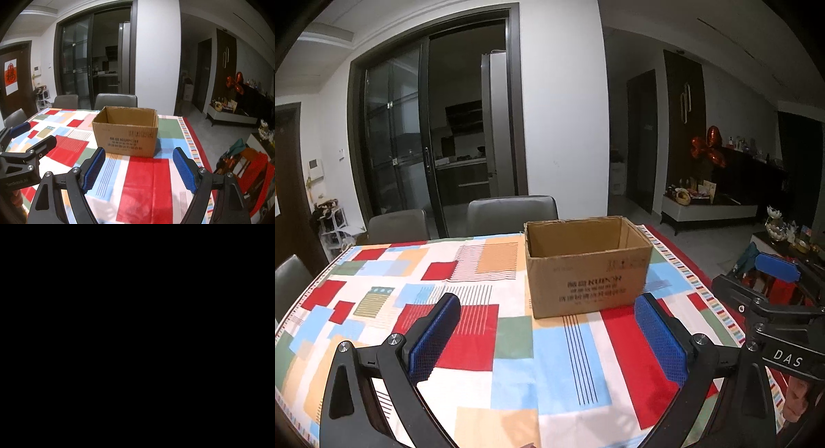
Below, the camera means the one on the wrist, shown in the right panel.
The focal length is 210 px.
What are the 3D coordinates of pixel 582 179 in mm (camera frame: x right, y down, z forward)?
(246, -391, 1461)

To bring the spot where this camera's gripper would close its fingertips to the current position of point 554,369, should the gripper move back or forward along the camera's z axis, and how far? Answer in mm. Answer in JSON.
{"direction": "forward", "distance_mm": 167}

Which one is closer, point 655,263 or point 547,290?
point 547,290

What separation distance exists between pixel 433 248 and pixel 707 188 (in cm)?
287.9

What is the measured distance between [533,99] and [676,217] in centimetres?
196.4

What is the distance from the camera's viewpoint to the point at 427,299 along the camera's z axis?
449 mm

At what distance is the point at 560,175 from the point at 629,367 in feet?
4.303

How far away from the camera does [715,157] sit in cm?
181.9

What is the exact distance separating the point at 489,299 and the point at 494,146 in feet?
4.547

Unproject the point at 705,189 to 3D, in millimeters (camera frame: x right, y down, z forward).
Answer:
(2017, -568, 2098)

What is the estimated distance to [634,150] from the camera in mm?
3062

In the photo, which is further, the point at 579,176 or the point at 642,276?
the point at 579,176

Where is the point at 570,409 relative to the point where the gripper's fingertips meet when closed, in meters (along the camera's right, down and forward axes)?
(0.034, 0.221, 0.100)

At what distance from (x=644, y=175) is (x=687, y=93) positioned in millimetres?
1450

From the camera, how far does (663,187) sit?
2.373 m

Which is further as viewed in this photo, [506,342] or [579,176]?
[579,176]

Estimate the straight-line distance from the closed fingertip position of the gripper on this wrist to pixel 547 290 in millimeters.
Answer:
246

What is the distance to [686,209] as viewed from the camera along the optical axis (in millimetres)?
2020

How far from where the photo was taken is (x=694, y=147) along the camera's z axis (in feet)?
6.492

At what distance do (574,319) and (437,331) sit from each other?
1.177 feet

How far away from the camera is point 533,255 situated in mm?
495

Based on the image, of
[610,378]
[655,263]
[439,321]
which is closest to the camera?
[439,321]

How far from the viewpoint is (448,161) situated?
9.893 feet

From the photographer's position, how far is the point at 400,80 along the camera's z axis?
103.5 cm

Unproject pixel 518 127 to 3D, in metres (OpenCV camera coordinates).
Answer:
(-0.188, -0.704, 1.265)

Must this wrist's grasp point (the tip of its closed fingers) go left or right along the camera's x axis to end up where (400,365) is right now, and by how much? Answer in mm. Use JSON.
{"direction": "left", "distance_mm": 54}

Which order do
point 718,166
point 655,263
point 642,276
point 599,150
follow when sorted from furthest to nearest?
point 718,166 > point 599,150 > point 655,263 > point 642,276
